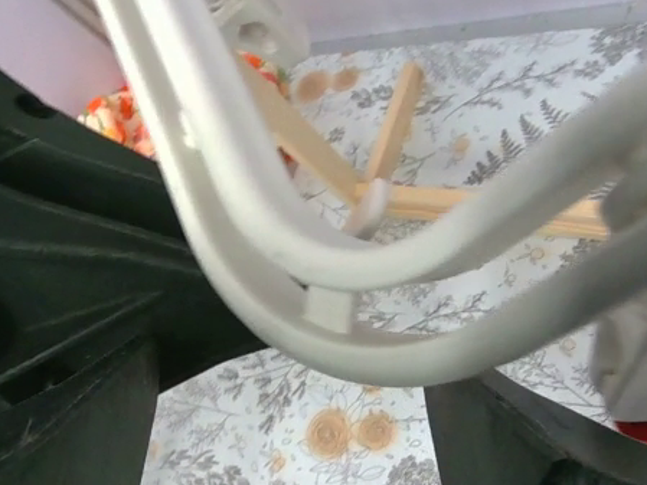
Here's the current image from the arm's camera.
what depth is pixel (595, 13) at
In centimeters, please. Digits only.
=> 52.0
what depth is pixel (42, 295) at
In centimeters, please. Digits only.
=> 14.1
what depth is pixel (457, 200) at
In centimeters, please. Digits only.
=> 46.4
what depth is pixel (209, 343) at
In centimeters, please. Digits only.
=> 14.4
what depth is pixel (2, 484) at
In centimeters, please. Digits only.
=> 6.8
